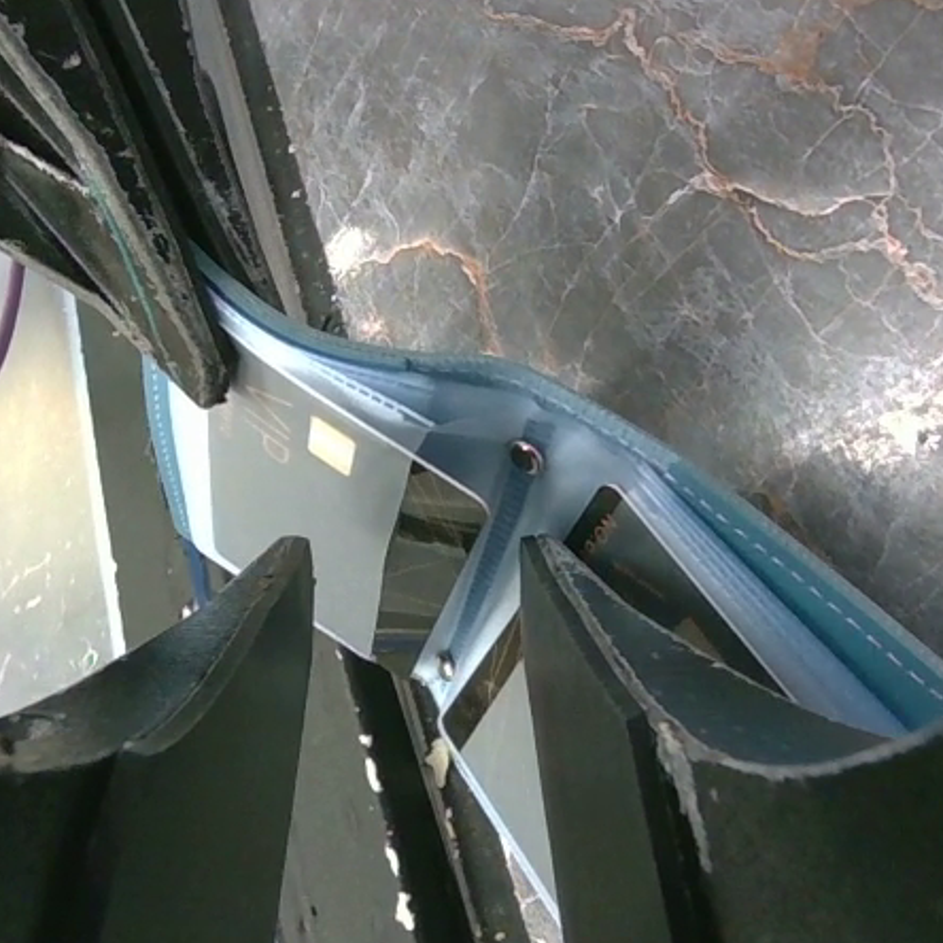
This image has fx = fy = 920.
Please report the left/right offset of the black VIP card at (612, 540) from the gripper. Round it. Answer: right: 3 centimeters
